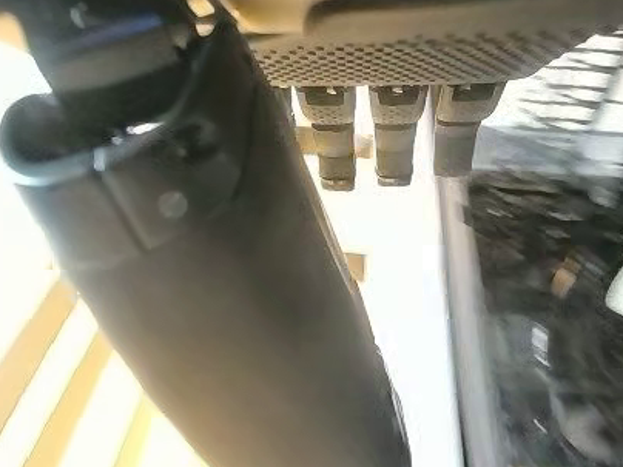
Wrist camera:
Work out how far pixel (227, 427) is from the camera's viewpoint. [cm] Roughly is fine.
7 cm
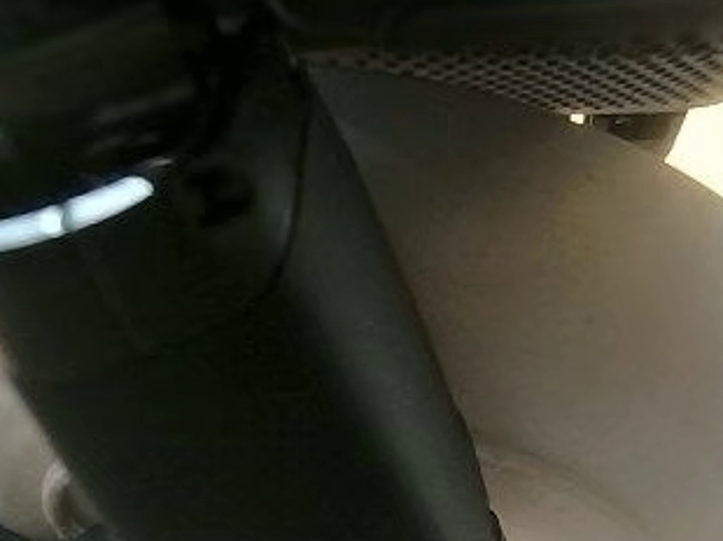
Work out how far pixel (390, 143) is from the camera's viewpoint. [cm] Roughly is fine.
8 cm
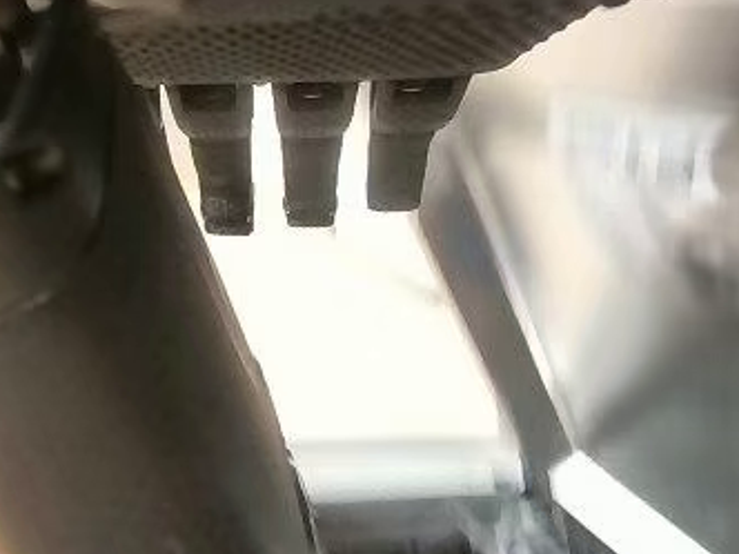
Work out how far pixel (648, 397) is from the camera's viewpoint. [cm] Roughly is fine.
31 cm
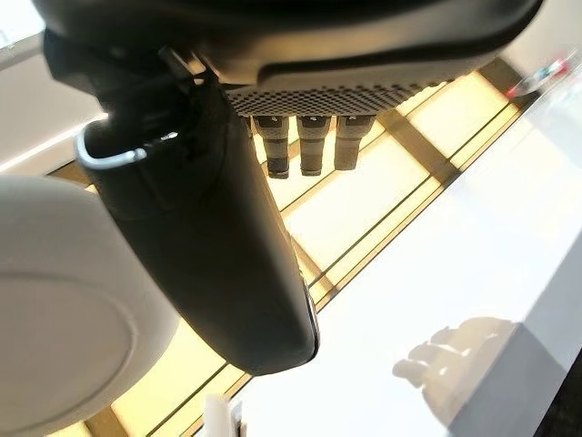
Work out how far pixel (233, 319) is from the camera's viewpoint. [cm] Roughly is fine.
7 cm
